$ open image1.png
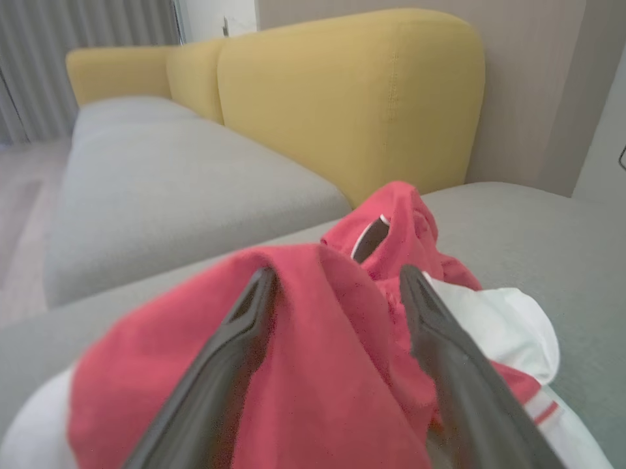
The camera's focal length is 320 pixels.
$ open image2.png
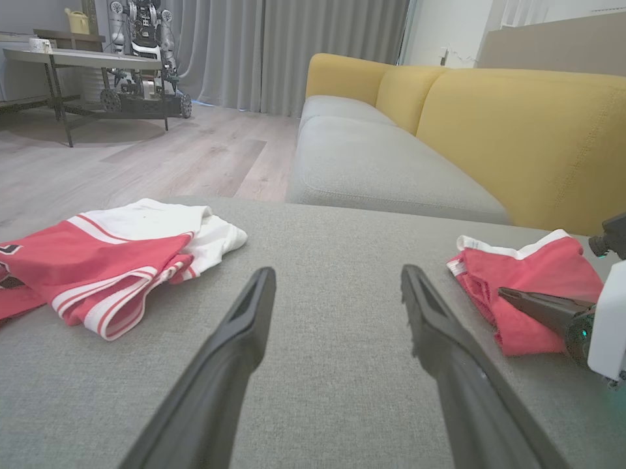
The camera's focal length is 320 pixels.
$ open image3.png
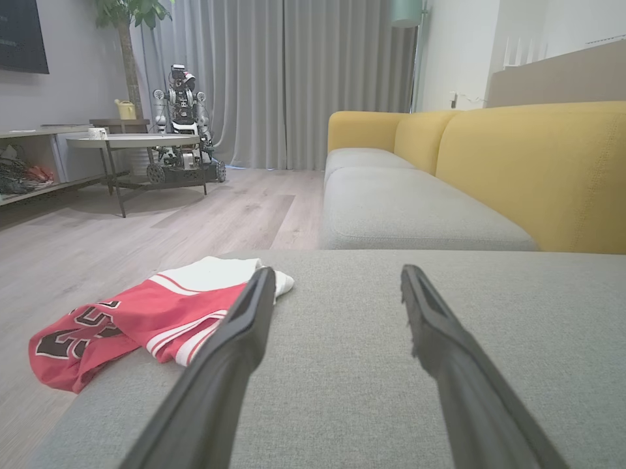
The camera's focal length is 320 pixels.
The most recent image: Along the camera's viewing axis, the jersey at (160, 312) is 366 mm out.
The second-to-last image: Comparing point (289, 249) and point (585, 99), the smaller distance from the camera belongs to point (289, 249).
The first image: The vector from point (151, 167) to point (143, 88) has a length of 1745 mm.
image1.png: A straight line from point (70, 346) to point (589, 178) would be 1038 mm long.
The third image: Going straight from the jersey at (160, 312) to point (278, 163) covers 3356 mm.
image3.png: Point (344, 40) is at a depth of 3149 mm.
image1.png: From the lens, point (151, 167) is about 756 mm away.
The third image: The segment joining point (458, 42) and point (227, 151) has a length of 2523 mm.
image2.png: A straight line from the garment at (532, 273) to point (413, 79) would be 1690 mm long.
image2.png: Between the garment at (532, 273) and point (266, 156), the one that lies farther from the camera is point (266, 156).
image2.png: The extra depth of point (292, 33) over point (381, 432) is 2802 mm.
